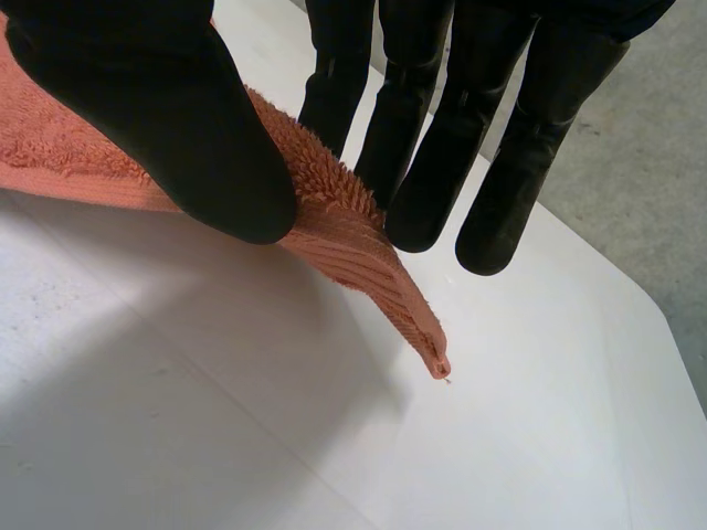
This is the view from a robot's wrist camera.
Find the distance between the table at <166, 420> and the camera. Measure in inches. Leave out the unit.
5.3

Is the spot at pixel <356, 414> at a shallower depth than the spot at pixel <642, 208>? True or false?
True.

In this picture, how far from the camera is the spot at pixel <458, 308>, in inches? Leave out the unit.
10.9

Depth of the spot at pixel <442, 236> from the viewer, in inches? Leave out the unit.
13.4

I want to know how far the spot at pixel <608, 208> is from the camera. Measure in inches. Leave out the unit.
22.5

